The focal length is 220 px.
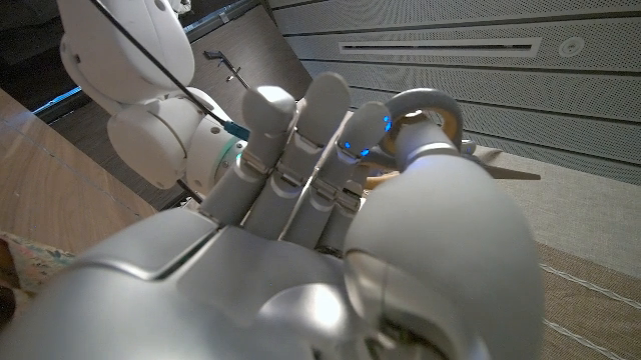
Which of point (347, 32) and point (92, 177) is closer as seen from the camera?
point (92, 177)

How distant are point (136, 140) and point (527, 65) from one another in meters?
1.555

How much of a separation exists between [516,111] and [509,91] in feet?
0.392

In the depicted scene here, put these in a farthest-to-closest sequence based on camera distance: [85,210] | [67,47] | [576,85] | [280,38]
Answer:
[280,38]
[576,85]
[85,210]
[67,47]

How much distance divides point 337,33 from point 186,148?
195.3cm

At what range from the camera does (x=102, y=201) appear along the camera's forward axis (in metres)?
0.490

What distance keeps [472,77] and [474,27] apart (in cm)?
24.9

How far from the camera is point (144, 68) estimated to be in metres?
0.178

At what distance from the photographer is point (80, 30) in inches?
6.87

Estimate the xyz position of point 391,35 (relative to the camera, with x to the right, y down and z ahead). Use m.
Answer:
(0.447, -0.948, 1.502)

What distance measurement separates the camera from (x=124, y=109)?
203 mm

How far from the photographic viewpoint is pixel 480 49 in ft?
3.950

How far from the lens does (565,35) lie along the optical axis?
3.086 feet

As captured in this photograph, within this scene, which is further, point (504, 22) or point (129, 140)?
point (504, 22)

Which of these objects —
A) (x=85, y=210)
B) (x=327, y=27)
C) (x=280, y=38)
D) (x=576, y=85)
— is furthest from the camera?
(x=280, y=38)

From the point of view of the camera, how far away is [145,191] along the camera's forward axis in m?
1.657

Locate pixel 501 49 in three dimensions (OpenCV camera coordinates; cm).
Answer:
(89.7, -64.9, 113.2)

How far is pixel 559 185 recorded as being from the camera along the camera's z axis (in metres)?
0.571

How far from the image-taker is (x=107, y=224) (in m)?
0.423

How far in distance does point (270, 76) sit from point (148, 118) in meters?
2.155

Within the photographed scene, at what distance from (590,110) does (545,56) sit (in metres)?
0.311

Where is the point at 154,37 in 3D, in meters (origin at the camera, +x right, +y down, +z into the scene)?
(-0.141, -0.115, 0.184)

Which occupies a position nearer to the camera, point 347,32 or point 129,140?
point 129,140
